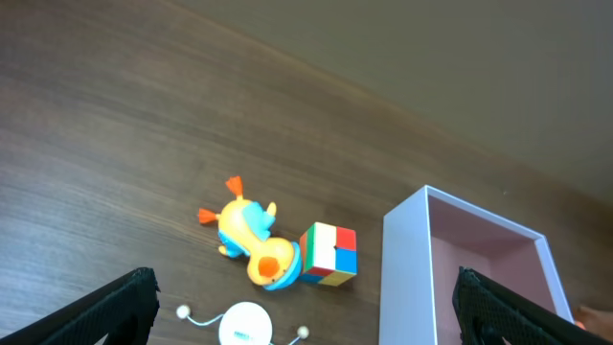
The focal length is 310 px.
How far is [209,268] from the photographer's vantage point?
0.32 metres

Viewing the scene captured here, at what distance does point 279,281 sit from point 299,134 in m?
0.23

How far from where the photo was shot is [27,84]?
35.1 cm

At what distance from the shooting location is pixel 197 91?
1.445 feet

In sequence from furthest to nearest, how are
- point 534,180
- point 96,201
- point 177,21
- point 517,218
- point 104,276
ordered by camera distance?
point 534,180 → point 517,218 → point 177,21 → point 96,201 → point 104,276

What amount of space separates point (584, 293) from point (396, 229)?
15.56 inches

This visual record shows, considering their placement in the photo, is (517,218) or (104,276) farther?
(517,218)

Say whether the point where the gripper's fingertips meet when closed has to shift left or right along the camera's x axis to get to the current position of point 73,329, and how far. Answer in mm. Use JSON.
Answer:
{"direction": "left", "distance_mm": 47}

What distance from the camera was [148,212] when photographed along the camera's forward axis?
32.6 centimetres

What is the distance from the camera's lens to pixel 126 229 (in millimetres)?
309

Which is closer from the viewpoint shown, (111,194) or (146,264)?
(146,264)

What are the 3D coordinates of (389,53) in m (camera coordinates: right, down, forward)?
(0.143, -0.208, 0.537)

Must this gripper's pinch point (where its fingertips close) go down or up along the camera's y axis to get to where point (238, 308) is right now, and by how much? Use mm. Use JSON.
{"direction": "down", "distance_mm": 97}

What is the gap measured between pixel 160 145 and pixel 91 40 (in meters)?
0.19

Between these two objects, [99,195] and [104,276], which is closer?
[104,276]

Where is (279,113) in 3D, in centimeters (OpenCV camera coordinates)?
(-4.3, -9.1, 47.7)

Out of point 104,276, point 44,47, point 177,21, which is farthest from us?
point 177,21

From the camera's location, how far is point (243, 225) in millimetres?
307

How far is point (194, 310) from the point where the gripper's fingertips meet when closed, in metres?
0.24

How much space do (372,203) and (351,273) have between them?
15.0 cm

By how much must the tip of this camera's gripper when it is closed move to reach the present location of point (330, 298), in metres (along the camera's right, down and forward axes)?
(0.028, 0.107, 0.254)

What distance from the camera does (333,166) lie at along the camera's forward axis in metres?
0.46

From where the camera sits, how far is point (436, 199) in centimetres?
39.1

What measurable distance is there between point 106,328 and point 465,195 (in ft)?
1.86

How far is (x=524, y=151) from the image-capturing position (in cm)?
64.7

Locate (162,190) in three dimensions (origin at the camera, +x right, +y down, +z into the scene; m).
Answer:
(-0.161, 0.019, 0.344)

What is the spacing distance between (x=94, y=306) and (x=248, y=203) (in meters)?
0.25
